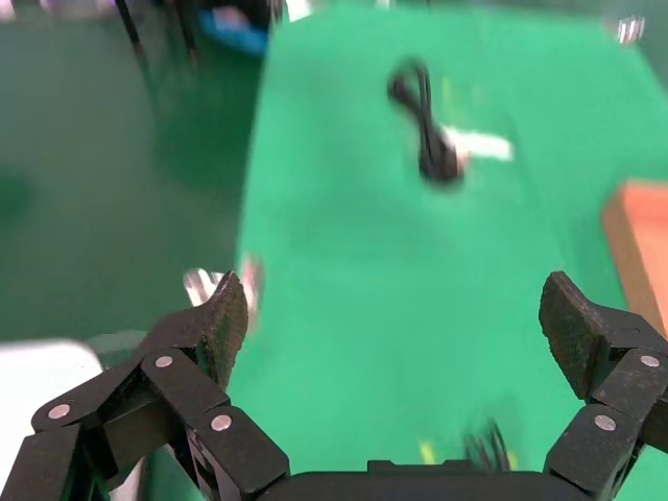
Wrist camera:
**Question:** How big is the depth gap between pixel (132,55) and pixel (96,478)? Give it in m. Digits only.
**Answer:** 1.726

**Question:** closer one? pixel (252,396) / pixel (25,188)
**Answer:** pixel (252,396)

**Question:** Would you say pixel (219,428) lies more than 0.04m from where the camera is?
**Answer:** yes

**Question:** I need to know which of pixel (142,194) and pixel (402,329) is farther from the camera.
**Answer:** pixel (142,194)

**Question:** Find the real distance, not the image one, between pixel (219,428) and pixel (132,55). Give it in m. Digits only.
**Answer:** 2.049

